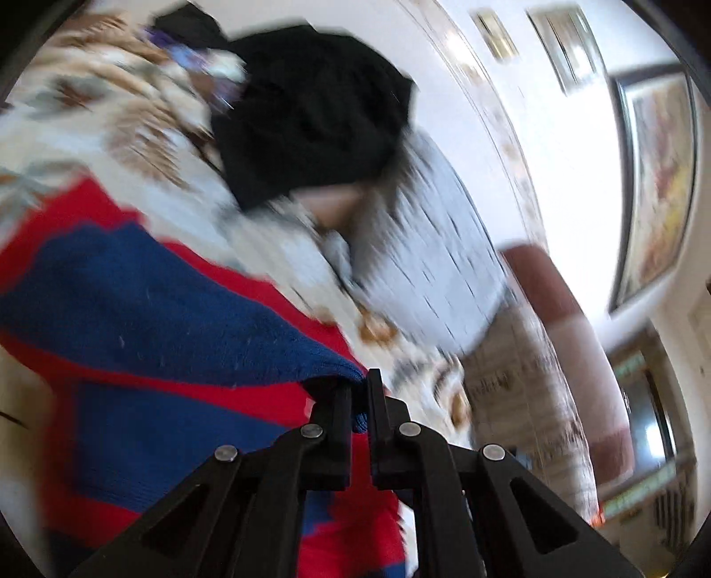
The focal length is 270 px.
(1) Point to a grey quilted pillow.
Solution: (427, 258)
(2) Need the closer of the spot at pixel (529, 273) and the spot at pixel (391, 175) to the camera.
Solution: The spot at pixel (391, 175).
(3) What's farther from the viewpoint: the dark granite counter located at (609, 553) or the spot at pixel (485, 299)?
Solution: I'd need a view that shows the dark granite counter, and this one doesn't.
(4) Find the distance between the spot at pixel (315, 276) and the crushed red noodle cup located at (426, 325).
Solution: I don't see a crushed red noodle cup.
